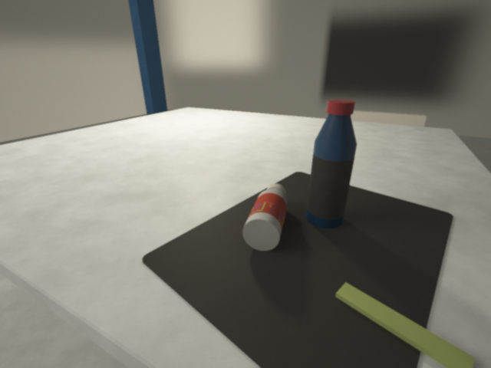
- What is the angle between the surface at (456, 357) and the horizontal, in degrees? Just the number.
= 0
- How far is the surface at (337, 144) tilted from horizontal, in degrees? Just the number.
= 70
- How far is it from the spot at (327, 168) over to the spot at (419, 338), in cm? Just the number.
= 18.0
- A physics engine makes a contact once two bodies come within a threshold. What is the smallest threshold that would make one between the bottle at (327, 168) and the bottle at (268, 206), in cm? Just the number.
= 2.8
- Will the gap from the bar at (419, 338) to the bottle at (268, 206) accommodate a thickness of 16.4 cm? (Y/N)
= N.
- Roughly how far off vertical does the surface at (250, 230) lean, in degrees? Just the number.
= 0
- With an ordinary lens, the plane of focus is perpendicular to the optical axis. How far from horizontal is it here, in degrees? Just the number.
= 65
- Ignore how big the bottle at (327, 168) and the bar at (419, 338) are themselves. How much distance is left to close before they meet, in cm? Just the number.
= 9.8
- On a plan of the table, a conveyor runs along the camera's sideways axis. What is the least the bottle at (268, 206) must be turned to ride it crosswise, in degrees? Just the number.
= 15
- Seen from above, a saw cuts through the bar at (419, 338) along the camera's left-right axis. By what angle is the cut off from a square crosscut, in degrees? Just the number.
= 44
